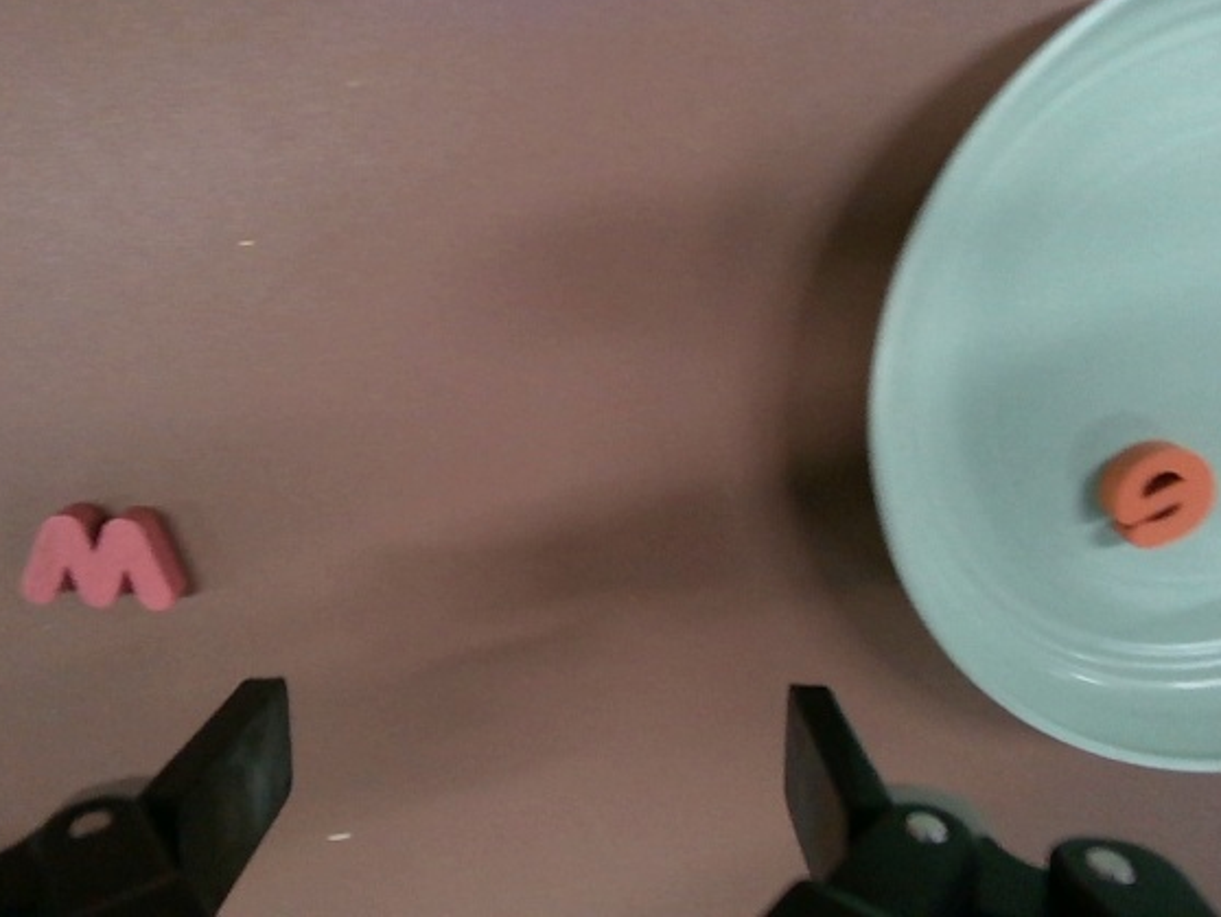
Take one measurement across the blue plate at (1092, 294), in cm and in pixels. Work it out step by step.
Actual size ≈ 16.9 cm
Edge pixels: (1083, 16), (1083, 745)
Apparent size = 745 − 16 = 729 px
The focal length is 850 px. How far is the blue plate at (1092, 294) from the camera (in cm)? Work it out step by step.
Distance from the camera = focal length × actual size ÷ apparent size = 850 × 16.9 ÷ 729 = 19.7 cm
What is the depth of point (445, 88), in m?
0.189
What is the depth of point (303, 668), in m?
0.221
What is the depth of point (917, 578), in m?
0.196
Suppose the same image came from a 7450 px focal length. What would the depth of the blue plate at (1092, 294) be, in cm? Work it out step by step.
Distance from the camera = focal length × actual size ÷ apparent size = 7450 × 16.9 ÷ 729 = 172.7 cm
